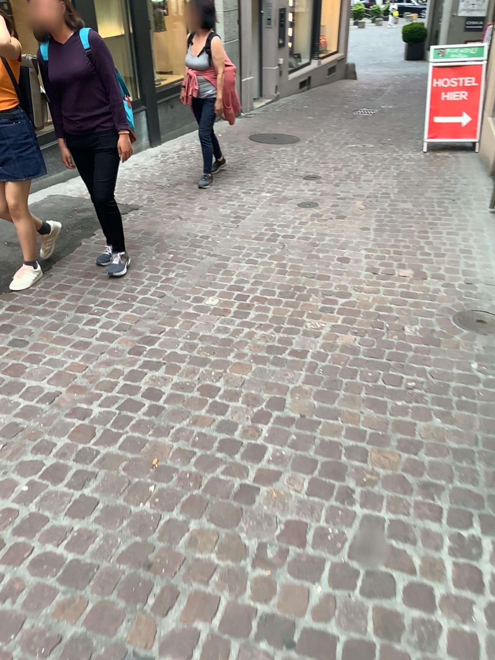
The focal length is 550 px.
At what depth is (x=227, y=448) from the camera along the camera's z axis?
7.05ft

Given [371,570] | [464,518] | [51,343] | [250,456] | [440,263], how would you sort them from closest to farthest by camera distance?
1. [371,570]
2. [464,518]
3. [250,456]
4. [51,343]
5. [440,263]

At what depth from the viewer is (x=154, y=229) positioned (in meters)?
4.35

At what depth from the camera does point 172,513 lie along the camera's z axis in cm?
186

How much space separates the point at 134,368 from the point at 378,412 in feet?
3.83

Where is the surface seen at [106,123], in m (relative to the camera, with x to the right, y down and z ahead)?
(-0.83, -1.18, 3.25)

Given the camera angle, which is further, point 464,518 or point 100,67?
point 100,67

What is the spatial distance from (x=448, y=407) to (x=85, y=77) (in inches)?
103

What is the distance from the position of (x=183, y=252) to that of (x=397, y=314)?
5.34ft

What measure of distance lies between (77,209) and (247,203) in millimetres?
1482

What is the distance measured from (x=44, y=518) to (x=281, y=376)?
1192mm

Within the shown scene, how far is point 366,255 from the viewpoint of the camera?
3.90 m

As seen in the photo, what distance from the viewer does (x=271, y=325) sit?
303cm

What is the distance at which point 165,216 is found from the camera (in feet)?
15.1

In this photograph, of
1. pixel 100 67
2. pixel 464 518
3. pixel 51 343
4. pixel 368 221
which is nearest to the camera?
pixel 464 518

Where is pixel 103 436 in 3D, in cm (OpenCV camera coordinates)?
(-58, 46, 222)

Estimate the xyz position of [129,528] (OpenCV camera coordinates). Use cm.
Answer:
(-39, 68, 180)

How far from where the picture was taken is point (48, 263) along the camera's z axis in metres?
3.78

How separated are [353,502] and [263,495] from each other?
12.3 inches

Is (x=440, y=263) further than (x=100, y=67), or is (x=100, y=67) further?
(x=440, y=263)

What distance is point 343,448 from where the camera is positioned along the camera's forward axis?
2.13m

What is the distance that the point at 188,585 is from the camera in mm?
1613

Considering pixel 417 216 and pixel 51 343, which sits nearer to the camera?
pixel 51 343
